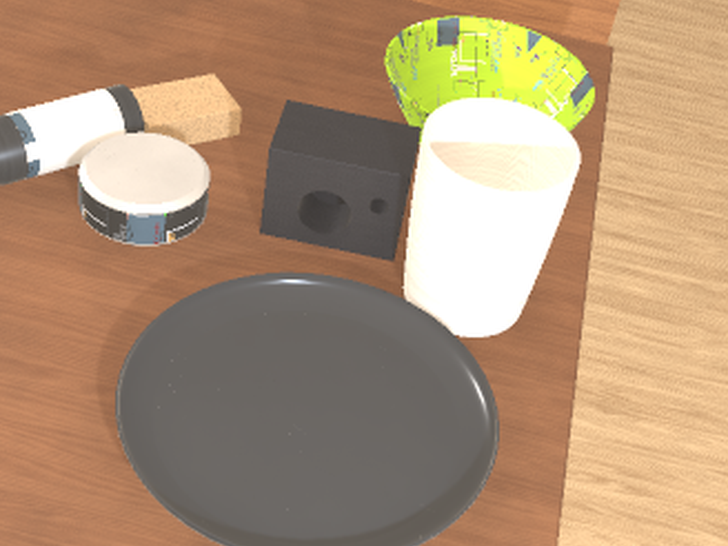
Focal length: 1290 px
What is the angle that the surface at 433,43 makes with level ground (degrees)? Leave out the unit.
64

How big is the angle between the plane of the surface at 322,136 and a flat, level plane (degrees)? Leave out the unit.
0

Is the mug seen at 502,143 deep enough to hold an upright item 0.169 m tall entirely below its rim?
No.

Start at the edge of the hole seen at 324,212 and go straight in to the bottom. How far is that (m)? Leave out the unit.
0.033

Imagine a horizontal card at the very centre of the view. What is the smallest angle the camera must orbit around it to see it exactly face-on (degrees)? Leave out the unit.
49

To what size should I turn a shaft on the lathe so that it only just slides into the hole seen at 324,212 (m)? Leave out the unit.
0.036

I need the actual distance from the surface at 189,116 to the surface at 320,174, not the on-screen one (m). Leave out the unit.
0.138

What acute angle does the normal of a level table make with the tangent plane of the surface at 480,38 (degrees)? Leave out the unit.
26

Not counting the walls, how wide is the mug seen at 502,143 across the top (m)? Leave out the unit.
0.091

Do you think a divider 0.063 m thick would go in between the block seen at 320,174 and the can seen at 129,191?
No.

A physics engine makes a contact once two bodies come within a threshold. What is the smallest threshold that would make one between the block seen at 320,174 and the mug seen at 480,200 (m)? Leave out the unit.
0.007

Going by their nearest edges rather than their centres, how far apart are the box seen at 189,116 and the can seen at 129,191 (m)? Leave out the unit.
0.018

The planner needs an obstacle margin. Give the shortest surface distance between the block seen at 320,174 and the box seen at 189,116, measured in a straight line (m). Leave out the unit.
0.061

